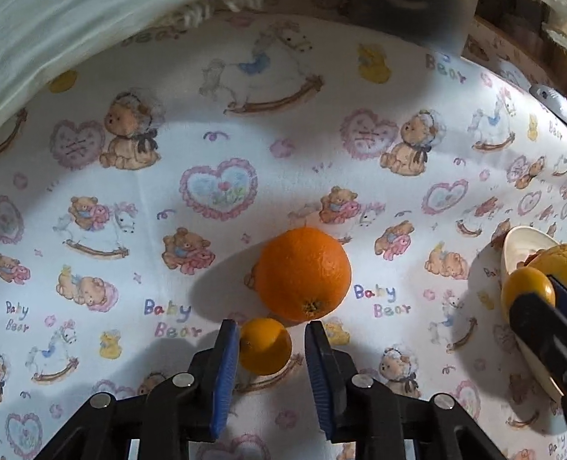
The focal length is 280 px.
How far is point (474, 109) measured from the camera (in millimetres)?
113

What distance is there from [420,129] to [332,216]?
6.6cm

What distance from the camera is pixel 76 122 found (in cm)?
8.8

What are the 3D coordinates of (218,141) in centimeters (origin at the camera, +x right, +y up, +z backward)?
(-2.7, 3.8, -11.3)

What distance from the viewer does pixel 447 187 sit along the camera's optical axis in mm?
146

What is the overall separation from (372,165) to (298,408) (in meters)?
0.127

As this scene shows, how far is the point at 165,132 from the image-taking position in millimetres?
105

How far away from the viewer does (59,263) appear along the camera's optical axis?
0.430 ft

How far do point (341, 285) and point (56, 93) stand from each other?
163 millimetres

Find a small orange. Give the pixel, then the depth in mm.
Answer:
[264,346], 121 mm

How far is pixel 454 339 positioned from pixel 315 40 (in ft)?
0.613

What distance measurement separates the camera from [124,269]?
0.480ft

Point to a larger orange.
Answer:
(303,274)

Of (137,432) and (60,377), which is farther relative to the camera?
(60,377)

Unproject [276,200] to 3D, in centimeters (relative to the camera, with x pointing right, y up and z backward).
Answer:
(-0.3, 1.5, -13.6)

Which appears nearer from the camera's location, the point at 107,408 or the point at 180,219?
the point at 107,408

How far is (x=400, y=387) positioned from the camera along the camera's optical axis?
127mm

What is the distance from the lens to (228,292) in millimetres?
161

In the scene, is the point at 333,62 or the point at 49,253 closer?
the point at 333,62
